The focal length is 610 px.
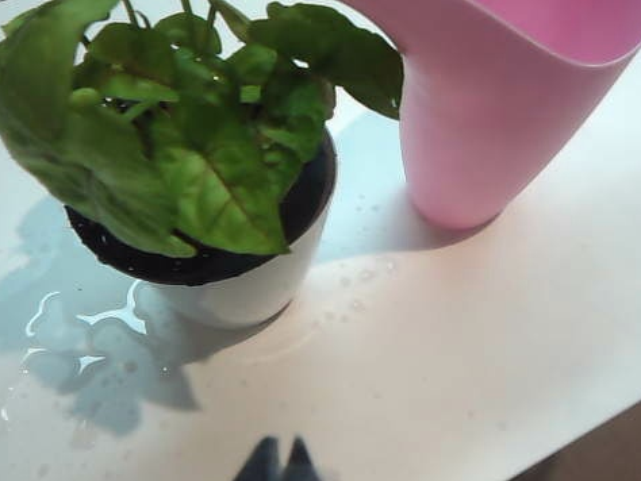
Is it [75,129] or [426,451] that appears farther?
[426,451]

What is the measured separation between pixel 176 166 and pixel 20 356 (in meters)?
0.251

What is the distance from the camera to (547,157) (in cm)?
36.3

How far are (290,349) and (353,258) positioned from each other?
8.2 centimetres

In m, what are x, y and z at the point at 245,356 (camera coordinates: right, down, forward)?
(-0.049, 0.076, 0.407)

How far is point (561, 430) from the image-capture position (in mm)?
388

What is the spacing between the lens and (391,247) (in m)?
0.452

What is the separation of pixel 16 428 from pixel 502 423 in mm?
296

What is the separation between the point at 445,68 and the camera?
26.8 cm

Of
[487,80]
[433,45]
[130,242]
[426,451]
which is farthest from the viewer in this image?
[426,451]

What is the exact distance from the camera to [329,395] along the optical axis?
395mm

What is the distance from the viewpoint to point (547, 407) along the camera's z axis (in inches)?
15.54

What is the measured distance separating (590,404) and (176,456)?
0.261m

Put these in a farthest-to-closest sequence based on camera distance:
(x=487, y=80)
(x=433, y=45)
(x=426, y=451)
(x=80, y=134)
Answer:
(x=426, y=451) → (x=487, y=80) → (x=433, y=45) → (x=80, y=134)

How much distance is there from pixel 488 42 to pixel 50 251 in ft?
1.100

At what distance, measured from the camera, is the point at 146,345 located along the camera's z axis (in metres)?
0.409

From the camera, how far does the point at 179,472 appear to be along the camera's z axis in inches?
14.60

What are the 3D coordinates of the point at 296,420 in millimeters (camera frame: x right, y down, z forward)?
(-14, 112, 387)

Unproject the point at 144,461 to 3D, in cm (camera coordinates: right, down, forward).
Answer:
(-10.4, 13.0, 37.3)

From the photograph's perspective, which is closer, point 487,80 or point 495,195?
point 487,80

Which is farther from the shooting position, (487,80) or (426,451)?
(426,451)

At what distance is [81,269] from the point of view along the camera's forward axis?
0.436m

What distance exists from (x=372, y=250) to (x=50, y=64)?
306mm
